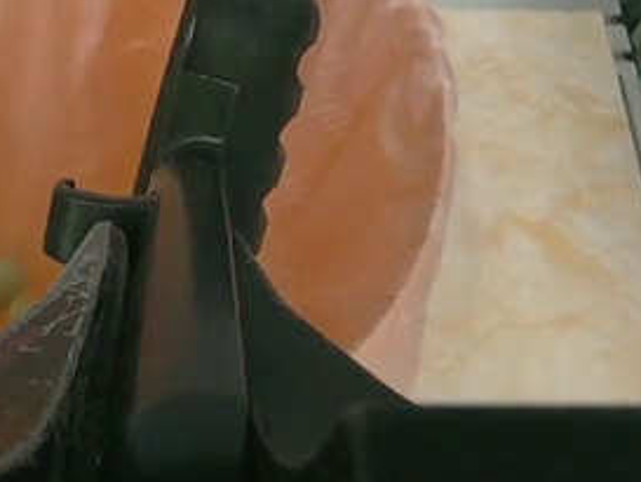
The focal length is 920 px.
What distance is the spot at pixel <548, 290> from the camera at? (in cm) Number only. 53.2
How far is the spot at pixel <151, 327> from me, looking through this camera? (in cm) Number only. 10.3
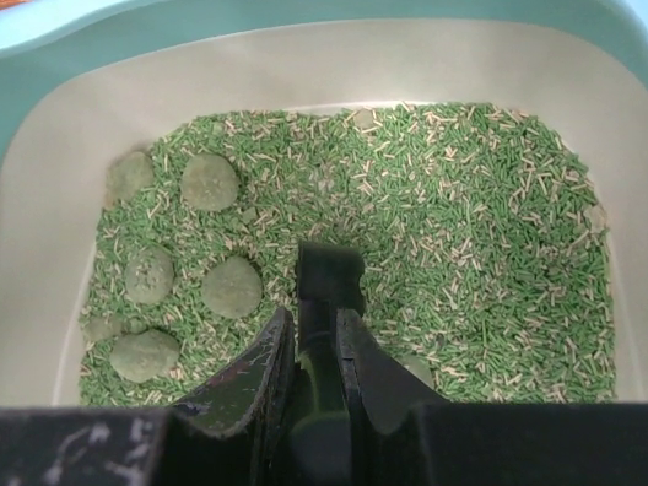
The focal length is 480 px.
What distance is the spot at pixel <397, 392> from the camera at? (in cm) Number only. 8.3
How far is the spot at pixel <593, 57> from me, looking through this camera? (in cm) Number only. 17.5
